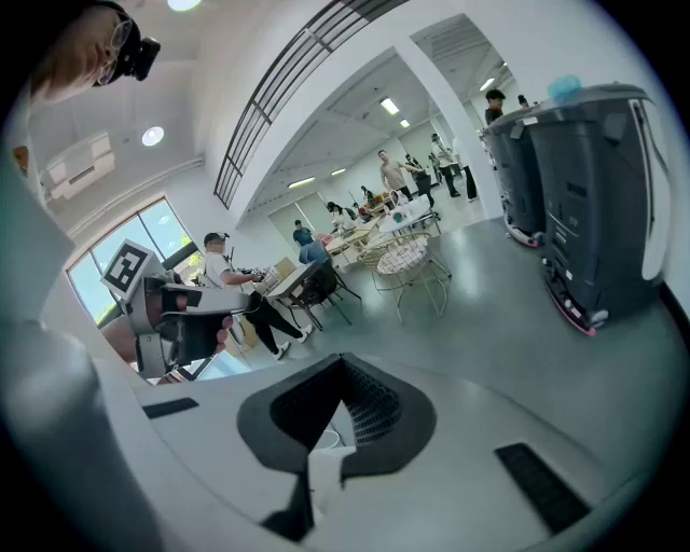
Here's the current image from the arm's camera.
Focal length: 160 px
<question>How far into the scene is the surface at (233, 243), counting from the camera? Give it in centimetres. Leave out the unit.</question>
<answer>416.1</answer>
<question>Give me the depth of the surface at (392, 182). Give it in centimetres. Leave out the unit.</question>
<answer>332.2</answer>
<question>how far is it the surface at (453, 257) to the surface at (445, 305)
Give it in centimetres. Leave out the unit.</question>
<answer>69.5</answer>
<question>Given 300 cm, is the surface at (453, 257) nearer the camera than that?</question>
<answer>Yes.</answer>
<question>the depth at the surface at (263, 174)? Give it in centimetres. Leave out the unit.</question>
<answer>263.6</answer>
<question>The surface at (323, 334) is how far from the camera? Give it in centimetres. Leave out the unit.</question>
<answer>178.9</answer>
